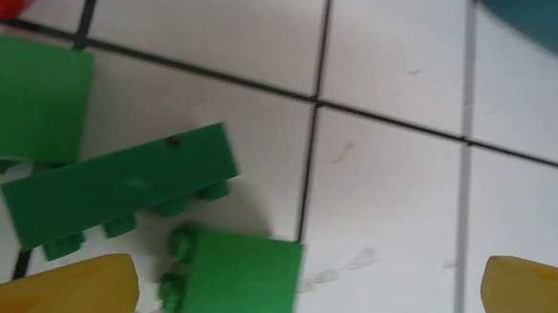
Gripper yanks the small green plastic brick at x=45, y=79 sideways, camera view: which way does it go, left or right? right
Suppose the small green plastic brick at x=45, y=79 gets flicked horizontally so it leaves the picture as soon as possible. Does it go right or left? left
Coming at the green lego at x=53, y=205 from the side opposite the gripper: is that from the left or right in the image? left
